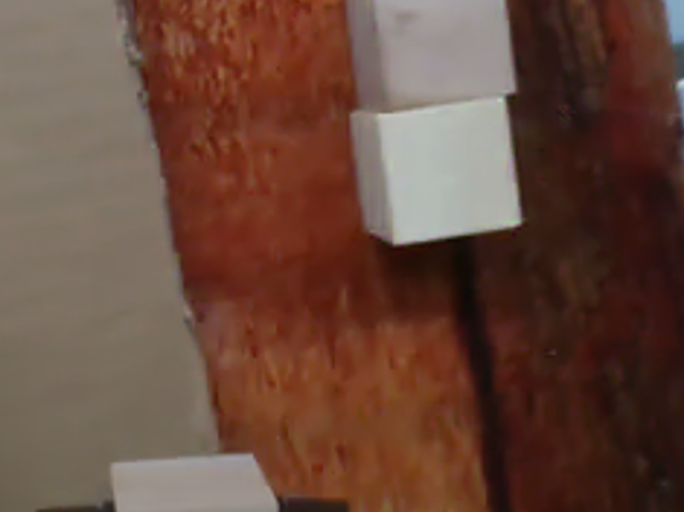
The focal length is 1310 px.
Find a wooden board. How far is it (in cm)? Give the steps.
Location: (266, 85)
Opposite edges: (170, 210), (681, 128)
Apparent span = √((681 - 170)² + (210 - 128)²) = 518 px
Real span ≈ 13.1 cm
Distance = focal length · real span / apparent span = 1310 · 13.1 / 518 = 33.1 cm
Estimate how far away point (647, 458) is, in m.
0.337
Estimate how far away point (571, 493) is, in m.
0.335
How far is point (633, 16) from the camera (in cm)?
32.9
